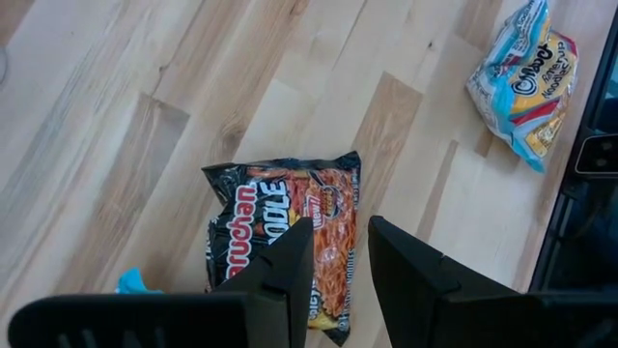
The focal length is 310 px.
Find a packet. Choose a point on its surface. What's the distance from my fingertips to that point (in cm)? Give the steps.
Where the fingertips would meet: at (340, 232), depth ≈ 11.0 cm
Packet: at (519, 86), depth ≈ 27.0 cm
Forward = object depth - fingertip depth = 27.0 - 11.0 = 16.0 cm
Right of the fingertips ≈ 17.1 cm
Down from the fingertips ≈ -9.8 cm
Distance = √(forward² + right² + down²) = √(16.0² + 17.1² + (-9.8)²) = 25.4 cm
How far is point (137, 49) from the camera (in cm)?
23.9
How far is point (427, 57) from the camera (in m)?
0.303
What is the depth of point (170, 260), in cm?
23.8
